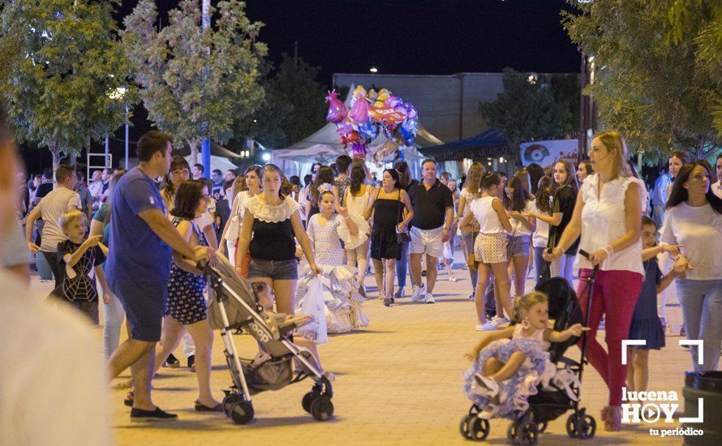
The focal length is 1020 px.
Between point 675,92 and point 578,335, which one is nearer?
point 578,335

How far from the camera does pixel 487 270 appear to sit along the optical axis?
42.8 ft

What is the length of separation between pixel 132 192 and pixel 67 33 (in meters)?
17.6

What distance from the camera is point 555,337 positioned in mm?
6777

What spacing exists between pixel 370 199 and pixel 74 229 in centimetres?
696

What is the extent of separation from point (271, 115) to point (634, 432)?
55356mm

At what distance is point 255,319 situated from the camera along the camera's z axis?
7566 mm

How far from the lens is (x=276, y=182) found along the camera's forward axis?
981 centimetres

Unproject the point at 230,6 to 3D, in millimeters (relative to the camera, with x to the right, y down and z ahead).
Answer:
(-4651, -7752, 36531)

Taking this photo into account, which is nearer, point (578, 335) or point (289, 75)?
point (578, 335)

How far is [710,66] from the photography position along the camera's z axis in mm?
11820

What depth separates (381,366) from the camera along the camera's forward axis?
10.3 meters

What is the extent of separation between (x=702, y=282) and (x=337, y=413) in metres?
3.03

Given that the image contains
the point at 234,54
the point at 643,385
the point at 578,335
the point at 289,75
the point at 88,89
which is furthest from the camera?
the point at 289,75

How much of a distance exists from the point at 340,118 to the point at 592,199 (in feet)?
74.9

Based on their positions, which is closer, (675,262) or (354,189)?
(675,262)

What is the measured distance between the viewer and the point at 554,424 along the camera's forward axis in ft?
24.9

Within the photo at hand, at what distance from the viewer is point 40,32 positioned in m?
24.2

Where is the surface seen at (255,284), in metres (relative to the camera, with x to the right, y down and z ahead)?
(-0.81, 0.47, 7.87)

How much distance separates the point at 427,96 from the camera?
68688 mm

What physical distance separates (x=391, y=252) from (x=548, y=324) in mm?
9145

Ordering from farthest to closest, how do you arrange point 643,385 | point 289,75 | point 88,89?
point 289,75, point 88,89, point 643,385

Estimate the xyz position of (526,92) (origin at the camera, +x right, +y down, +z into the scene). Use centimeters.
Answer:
(1003, -796, 6216)
